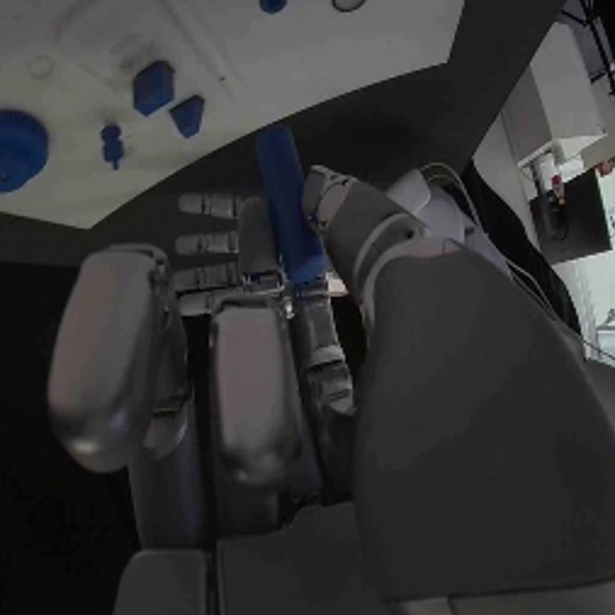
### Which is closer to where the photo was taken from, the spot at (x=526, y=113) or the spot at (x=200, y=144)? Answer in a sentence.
The spot at (x=200, y=144) is closer.

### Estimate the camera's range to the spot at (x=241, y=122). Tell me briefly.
26.1 cm.

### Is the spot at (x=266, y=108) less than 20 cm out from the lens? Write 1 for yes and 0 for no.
0

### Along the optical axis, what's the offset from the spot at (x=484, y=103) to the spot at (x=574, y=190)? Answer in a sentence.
The spot at (x=574, y=190) is 92.3 cm farther back.

